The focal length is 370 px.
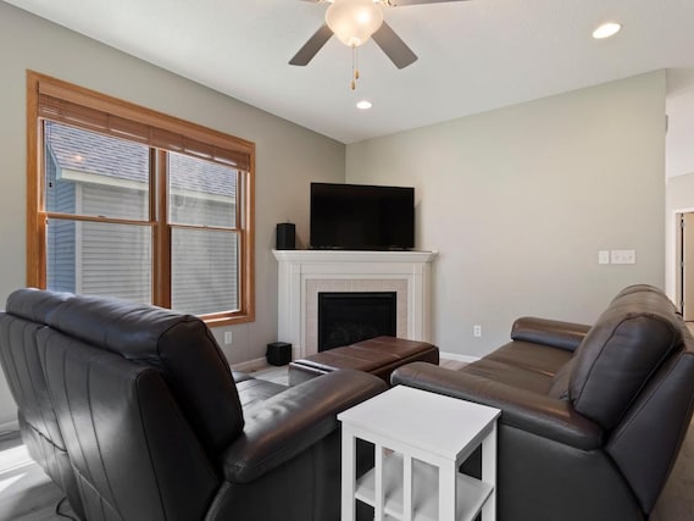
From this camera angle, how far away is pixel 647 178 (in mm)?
3183

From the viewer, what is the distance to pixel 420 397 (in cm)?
142

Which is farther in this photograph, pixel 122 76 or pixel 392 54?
pixel 122 76

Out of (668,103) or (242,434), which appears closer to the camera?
(242,434)

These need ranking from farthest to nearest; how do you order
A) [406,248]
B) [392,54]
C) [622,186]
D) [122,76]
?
[406,248]
[622,186]
[122,76]
[392,54]

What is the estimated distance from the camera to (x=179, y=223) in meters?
3.30

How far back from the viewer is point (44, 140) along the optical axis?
8.00 ft

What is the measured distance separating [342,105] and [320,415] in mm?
3261

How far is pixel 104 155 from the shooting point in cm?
278

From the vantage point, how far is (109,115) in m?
2.70

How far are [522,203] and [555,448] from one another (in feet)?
9.70

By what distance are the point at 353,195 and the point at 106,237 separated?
2.46 meters

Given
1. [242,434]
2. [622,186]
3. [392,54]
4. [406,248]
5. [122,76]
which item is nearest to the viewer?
[242,434]

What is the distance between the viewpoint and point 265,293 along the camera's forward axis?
3.92 meters

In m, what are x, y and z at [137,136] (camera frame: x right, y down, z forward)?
(-1.68, -0.99, 2.88)

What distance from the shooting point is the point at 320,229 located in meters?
4.11

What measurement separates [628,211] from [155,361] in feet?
12.5

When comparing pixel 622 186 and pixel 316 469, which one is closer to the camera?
pixel 316 469

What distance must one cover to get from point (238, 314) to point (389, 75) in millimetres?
2635

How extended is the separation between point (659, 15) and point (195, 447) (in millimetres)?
3414

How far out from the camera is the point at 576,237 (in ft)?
11.5

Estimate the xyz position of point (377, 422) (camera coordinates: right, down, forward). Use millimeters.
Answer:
(96, 520, 1184)

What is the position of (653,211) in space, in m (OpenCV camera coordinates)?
(2.55, -0.41, 3.17)
